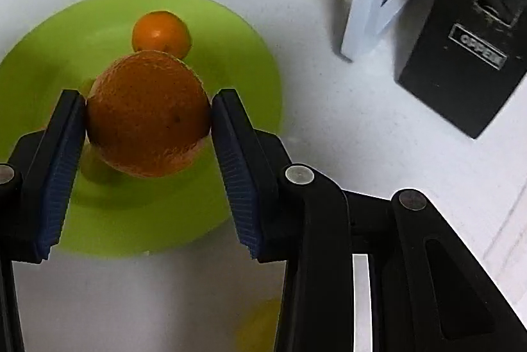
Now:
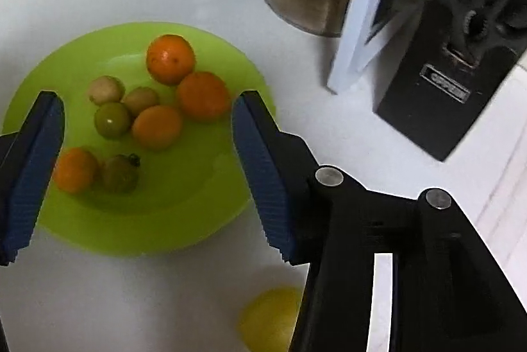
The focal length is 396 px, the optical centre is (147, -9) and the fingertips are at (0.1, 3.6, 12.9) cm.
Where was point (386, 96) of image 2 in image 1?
[410, 63]
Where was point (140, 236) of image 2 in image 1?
[136, 234]
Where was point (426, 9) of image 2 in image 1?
out of view
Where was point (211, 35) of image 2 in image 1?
[211, 1]
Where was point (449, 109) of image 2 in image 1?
[483, 77]
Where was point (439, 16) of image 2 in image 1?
out of view
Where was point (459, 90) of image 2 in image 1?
[494, 54]
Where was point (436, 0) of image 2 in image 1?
out of view
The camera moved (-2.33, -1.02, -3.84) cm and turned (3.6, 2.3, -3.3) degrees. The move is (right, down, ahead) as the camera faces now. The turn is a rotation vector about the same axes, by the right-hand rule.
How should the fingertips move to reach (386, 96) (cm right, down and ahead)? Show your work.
Same point in image 1: (410, 63)
Lens distortion: too large to triangulate
Depth ≈ 26.8 cm
Right of the camera ≈ 19.2 cm
Down from the camera ≈ 8.4 cm
Offset = (right, down, depth) - fingertips = (19.2, 8.4, 26.8) - (0.1, 3.6, 12.9) = (19.1, 4.8, 13.9) cm
Between the fingers? no
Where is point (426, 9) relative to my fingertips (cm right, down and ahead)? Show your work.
Same point in image 1: out of view, so can't triangulate
Depth ≈ 22.4 cm
Right of the camera ≈ 19.2 cm
Down from the camera ≈ 1.2 cm
Offset = (right, down, depth) - fingertips = (19.2, 1.2, 22.4) - (0.1, 3.6, 12.9) = (19.1, -2.4, 9.5) cm
Between the fingers? no
